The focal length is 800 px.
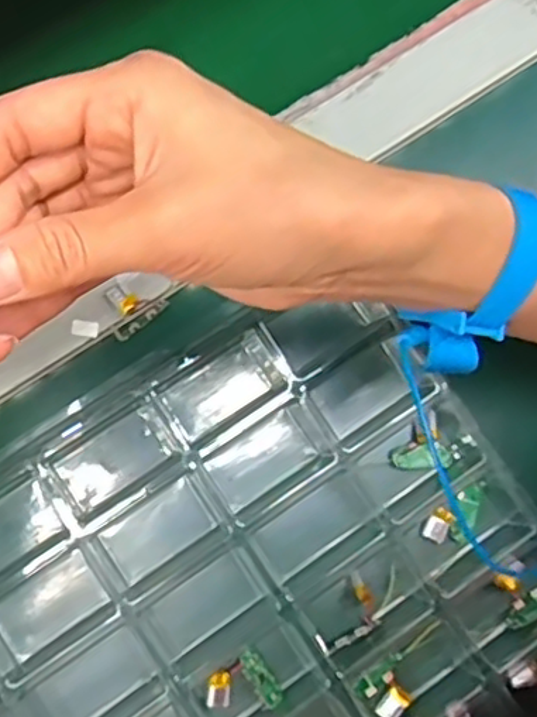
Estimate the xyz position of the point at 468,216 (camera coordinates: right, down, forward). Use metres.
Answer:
(0.062, -0.044, 0.254)

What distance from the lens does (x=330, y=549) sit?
1.246ft

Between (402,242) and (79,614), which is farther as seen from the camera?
(79,614)

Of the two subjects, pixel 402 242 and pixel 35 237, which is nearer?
pixel 35 237

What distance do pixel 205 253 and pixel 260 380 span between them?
0.511 feet

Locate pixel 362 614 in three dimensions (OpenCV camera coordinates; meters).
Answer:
(0.041, 0.114, 0.371)

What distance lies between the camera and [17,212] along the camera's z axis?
22.8cm

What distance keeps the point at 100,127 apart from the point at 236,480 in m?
0.20

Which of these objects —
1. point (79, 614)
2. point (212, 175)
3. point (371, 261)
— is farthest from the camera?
point (79, 614)

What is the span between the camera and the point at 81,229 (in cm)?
20.8

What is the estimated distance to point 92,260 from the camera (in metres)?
0.21

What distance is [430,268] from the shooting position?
254 mm

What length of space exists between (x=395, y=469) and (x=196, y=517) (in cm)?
9.6

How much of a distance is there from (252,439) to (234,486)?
2.3 centimetres

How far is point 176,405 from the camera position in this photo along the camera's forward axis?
1.197ft

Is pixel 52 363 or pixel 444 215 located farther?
pixel 52 363

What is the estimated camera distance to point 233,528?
370 millimetres

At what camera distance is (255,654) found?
0.36 meters

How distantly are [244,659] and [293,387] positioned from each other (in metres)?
0.12

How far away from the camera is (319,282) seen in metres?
0.24

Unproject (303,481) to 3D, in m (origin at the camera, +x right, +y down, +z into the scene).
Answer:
(0.016, 0.057, 0.381)

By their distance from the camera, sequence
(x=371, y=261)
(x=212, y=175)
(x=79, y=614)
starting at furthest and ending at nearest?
(x=79, y=614), (x=371, y=261), (x=212, y=175)

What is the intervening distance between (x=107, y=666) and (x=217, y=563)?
66 millimetres
